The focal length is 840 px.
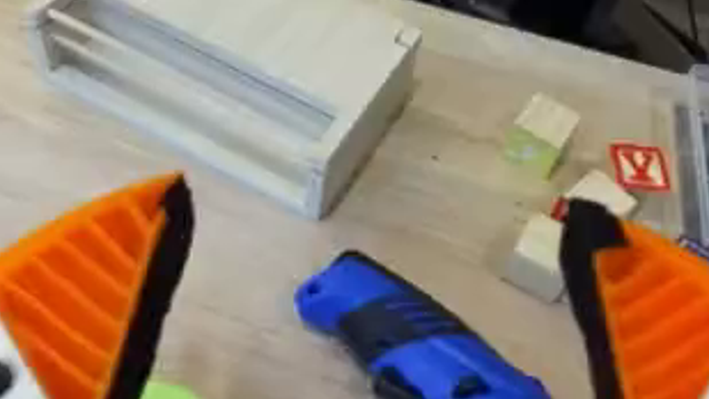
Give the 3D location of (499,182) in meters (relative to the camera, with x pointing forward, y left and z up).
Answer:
(0.475, -0.082, 0.010)

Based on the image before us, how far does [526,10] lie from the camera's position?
1631 mm

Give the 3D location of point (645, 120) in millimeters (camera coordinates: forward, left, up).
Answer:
(513, -179, 49)

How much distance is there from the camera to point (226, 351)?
15.77 inches

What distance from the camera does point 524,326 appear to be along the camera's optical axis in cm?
42.6

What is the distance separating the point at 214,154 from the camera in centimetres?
45.2

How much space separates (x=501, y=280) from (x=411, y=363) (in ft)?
0.297

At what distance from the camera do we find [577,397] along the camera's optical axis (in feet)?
1.341

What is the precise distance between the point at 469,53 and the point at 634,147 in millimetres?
123

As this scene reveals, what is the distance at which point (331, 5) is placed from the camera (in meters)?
0.462

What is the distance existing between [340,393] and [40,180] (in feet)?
0.632

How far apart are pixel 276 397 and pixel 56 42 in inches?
8.92

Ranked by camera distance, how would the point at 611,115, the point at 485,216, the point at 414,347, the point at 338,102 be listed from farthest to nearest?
1. the point at 611,115
2. the point at 485,216
3. the point at 338,102
4. the point at 414,347

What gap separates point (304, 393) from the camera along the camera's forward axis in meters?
0.394

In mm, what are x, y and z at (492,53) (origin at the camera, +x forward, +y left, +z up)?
(530, -88, 93)

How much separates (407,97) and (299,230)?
0.367ft

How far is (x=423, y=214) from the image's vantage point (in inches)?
17.99

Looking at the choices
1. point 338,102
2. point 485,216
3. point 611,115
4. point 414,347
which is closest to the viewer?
point 414,347

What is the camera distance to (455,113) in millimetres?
500

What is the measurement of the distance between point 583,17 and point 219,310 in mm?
1377

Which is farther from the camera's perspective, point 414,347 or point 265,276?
point 265,276

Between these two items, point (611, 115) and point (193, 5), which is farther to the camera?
point (611, 115)

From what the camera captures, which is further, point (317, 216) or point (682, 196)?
point (682, 196)
